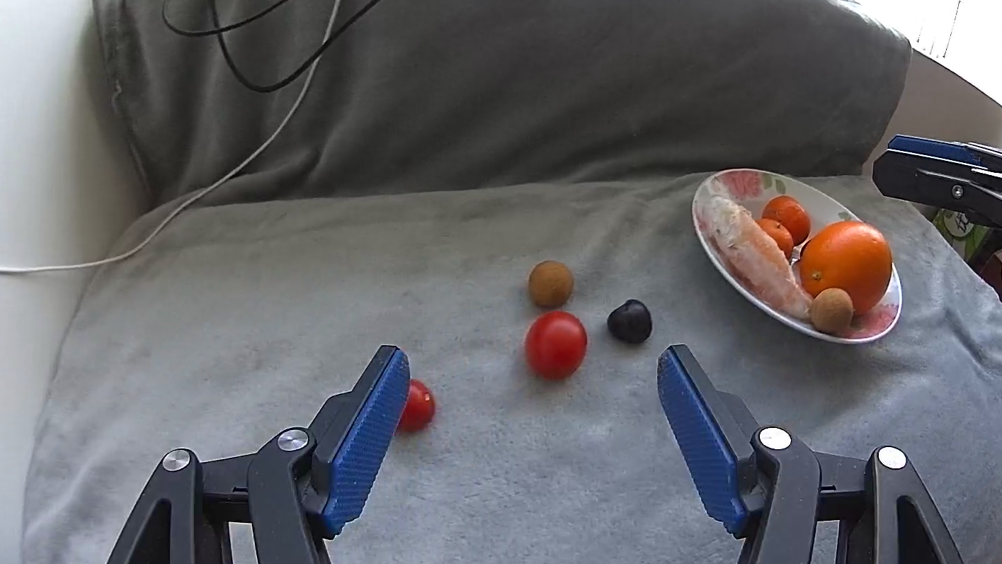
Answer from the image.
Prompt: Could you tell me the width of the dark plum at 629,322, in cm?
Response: 2.5 cm

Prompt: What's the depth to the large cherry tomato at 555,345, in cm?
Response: 20.1 cm

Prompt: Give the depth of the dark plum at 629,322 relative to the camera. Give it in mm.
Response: 226 mm

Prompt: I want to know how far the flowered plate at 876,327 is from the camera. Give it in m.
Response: 0.212 m

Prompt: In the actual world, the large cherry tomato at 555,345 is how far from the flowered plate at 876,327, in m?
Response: 0.210 m

